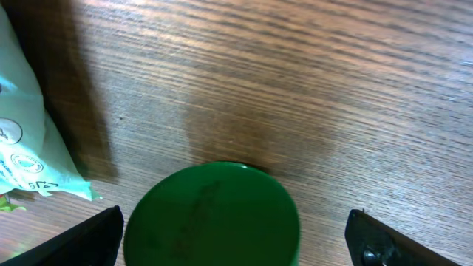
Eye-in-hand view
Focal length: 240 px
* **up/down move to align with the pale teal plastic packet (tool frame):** 1.1 cm up
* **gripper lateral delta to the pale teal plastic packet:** 8.9 cm to the left
